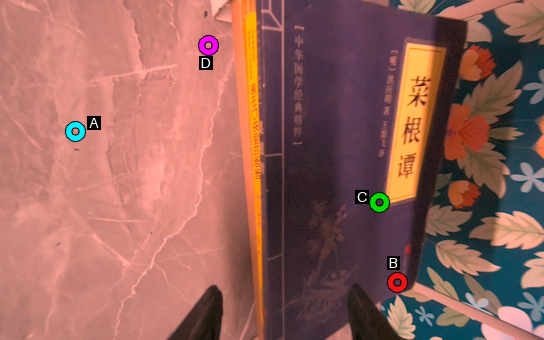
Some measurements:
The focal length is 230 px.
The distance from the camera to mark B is 18.4 cm.
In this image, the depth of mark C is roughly 15.1 cm.
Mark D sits 16.9 cm from the camera.
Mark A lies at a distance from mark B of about 24.3 cm.
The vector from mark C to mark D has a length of 16.0 cm.
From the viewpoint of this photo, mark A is 13.4 cm away.
